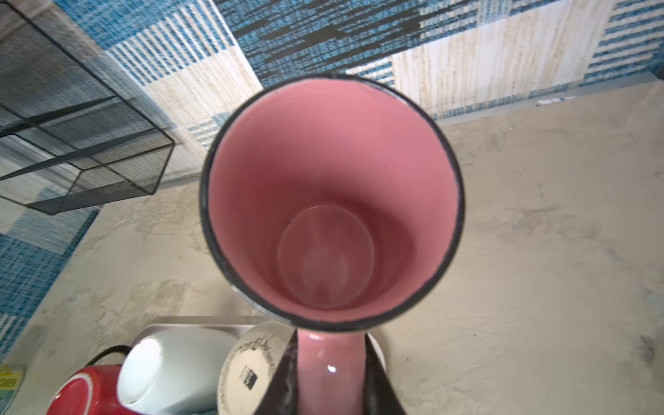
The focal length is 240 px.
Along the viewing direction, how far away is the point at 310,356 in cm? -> 7.0
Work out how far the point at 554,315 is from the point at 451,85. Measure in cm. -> 31.0
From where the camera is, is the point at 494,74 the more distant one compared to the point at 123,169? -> no
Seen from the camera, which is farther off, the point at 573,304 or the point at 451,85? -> point at 451,85
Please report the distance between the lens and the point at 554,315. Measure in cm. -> 22.9
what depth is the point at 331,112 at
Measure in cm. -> 8.3
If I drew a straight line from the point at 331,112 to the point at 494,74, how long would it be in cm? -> 39.5
